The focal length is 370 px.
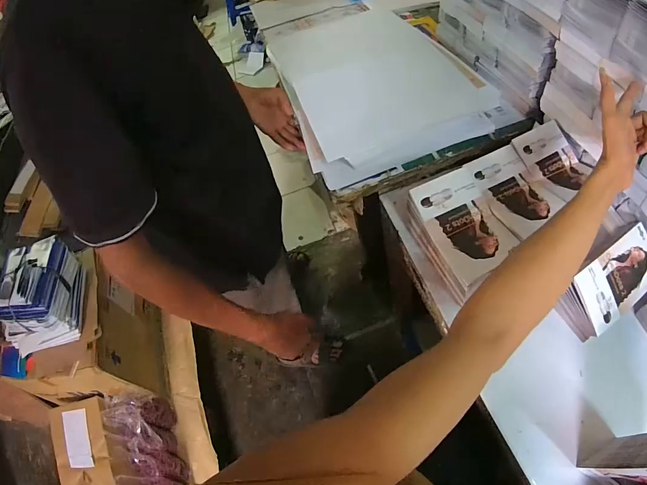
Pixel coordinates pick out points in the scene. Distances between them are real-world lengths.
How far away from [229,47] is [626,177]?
3.11 m

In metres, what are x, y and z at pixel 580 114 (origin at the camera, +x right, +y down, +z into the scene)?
(0.420, -0.208, 0.479)

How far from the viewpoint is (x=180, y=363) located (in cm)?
122.7

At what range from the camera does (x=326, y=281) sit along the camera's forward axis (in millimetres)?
1452

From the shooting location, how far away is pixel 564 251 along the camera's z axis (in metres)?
0.31

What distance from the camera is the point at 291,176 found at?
152.3cm

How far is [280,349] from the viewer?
0.60 m

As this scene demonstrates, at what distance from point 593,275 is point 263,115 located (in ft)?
2.05

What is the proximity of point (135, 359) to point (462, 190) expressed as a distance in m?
1.11

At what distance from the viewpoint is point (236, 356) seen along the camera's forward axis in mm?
1338

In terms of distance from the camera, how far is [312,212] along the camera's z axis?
1.51 metres

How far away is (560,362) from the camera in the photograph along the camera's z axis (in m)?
0.44

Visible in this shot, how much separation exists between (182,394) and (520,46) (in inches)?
54.67

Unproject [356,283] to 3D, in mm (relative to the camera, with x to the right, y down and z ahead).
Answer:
(117, 147, 1320)

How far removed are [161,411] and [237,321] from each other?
2.814 ft

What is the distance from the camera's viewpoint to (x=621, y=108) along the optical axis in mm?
321

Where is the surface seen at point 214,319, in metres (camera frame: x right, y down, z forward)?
(-0.148, 0.103, 0.474)
